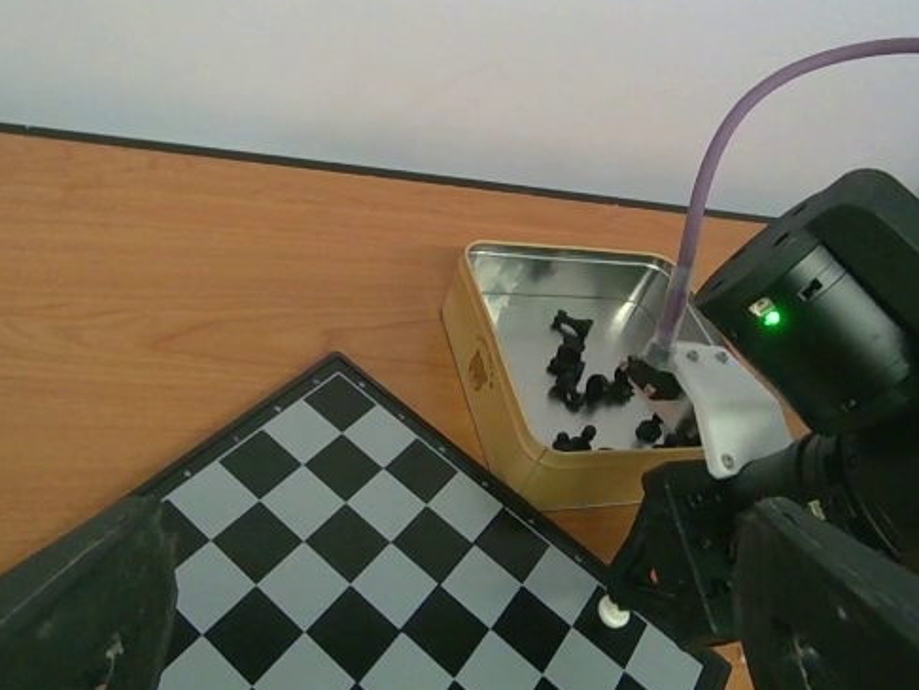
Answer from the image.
[request] How far does the TCP still need to travel forward to reach the level of the chessboard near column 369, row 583? In mm, please. Leave out the unit.
[reply] 193
[request] Does reaching the chessboard mean moving the hand left or right?
[reply] left
[request] Looking through the gripper camera, what's the vertical distance between the gripper's aim line and the chessboard? In mm, please. Leave out the unit. Positive means down.
[reply] 215
